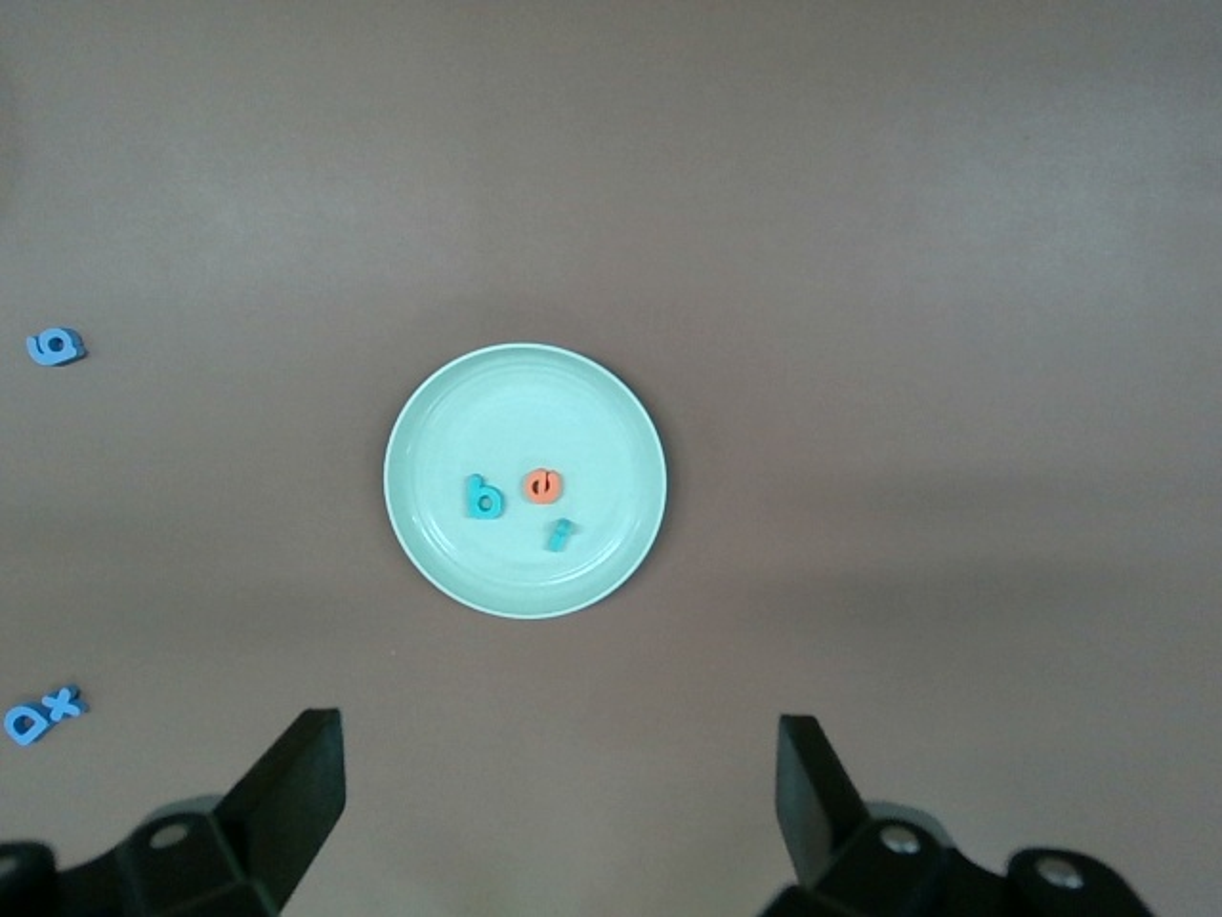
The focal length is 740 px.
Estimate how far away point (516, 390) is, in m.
0.52
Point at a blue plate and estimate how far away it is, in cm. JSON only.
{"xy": [506, 411], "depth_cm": 52.6}
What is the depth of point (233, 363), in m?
0.53
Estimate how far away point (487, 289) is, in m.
0.52
